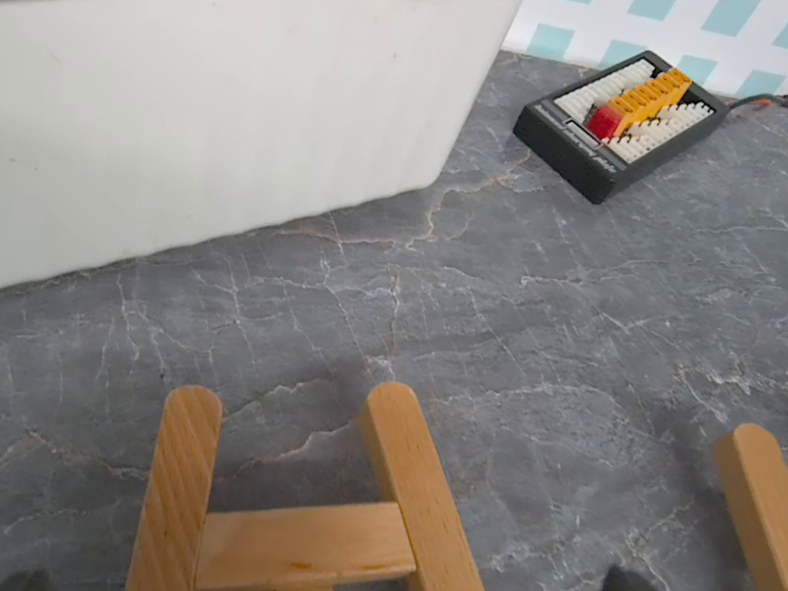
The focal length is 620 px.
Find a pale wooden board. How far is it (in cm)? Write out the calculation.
Pixel: (296, 547)
Endpoints: (200, 555), (409, 541)
Apparent size = sqrt((409 - 200)^2 + (555 - 541)^2) = 209 px
Real size ≈ 6.1 cm
Depth = focal length * real size / apparent size = 620 * 6.1 / 209 = 18.1 cm
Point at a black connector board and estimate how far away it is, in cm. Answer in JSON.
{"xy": [550, 133], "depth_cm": 35.3}
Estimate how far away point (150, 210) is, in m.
0.236
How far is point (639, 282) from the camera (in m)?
0.316
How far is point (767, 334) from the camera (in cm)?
31.2
